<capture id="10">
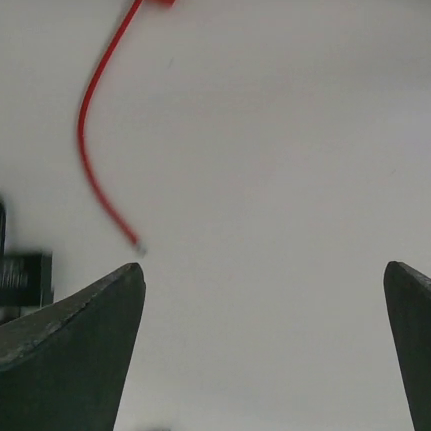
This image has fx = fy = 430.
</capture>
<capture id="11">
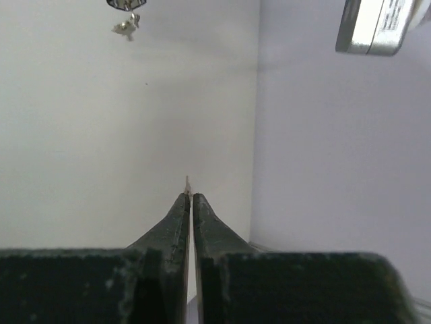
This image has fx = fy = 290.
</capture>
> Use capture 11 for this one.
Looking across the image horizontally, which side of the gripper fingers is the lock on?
Right.
